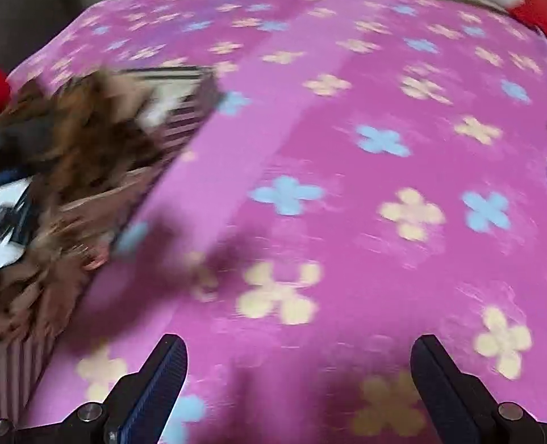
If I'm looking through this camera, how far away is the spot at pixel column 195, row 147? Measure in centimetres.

It's roughly 28.3 cm from the lens.

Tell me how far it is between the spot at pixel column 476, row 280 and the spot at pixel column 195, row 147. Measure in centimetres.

The distance is about 23.2 cm.

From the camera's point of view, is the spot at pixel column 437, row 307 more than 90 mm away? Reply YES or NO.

YES

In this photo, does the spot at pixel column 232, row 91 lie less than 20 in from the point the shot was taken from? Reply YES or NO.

YES

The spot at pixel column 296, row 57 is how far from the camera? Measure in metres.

It's about 0.366 m away.

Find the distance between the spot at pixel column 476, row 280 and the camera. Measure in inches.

Somewhere near 7.1 in.

